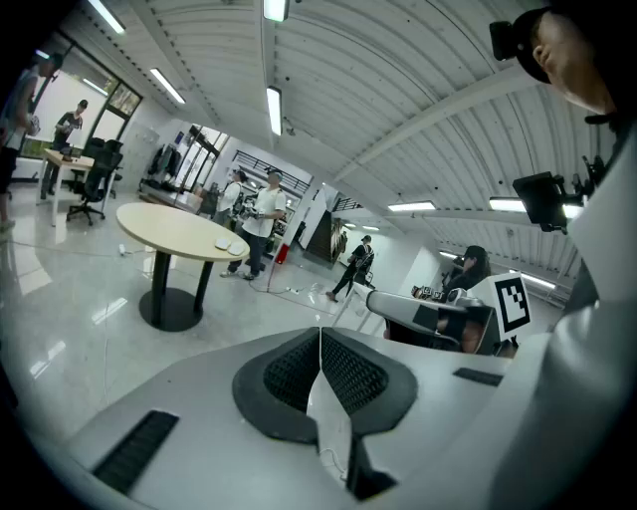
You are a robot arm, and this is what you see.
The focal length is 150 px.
Prompt: ok so the surface at (307, 127) and the surface at (435, 286), which one is further away from the camera in this shot
Response: The surface at (435, 286)

Prompt: Work out how far the surface at (295, 150) is from the camera's viewpoint.
Response: Around 3.68 meters

Prompt: How far does the camera sit from the surface at (350, 192)?
Response: Around 4.42 meters

